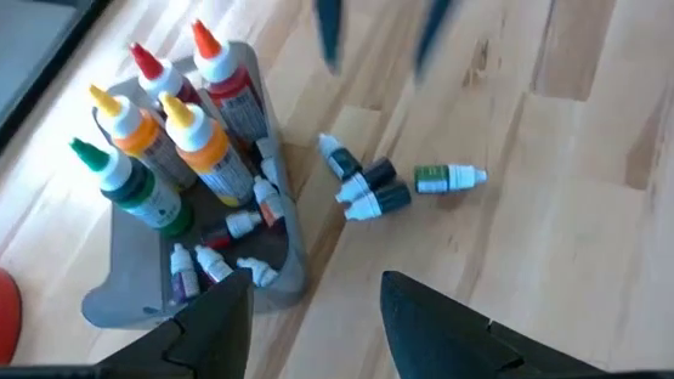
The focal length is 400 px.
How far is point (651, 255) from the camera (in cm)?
23.8
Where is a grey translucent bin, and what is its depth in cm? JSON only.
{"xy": [143, 266], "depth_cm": 32.9}
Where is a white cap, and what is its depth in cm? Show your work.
Pixel: (216, 68)
Edge pixels: (199, 71), (232, 54)
Size in the image = sqrt((232 - 199)^2 + (71 - 54)^2) = 37 px
Real size ≈ 2.5 cm
Depth = focal length * real size / size in the image = 400 * 2.5 / 37 = 27.0 cm
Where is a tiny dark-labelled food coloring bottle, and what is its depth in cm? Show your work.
Pixel: (378, 174)
Edge pixels: (337, 197), (393, 165)
Size in the image = sqrt((393 - 337)^2 + (197 - 165)^2) = 64 px
Real size ≈ 4.7 cm
Depth = focal length * real size / size in the image = 400 * 4.7 / 64 = 29.4 cm
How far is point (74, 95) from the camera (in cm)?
45.6
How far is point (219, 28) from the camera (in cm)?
42.9
